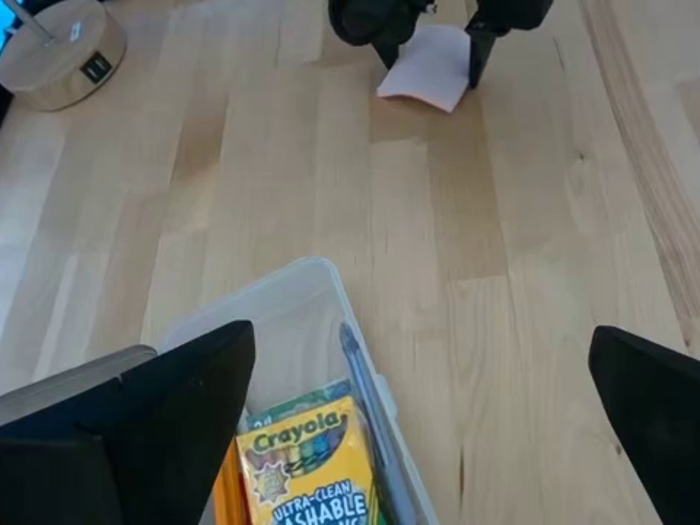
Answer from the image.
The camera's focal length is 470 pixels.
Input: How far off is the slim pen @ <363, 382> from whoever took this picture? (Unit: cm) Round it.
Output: 30 centimetres, roughly.
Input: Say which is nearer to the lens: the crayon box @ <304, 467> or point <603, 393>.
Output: Point <603, 393> sits closer.
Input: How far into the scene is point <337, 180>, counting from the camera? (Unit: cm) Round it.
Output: Close to 39 centimetres.
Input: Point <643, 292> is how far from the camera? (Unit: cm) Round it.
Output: Depth: 29 centimetres.
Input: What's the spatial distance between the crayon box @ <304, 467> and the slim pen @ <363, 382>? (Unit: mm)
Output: 64 millimetres
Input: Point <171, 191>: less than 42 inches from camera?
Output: yep
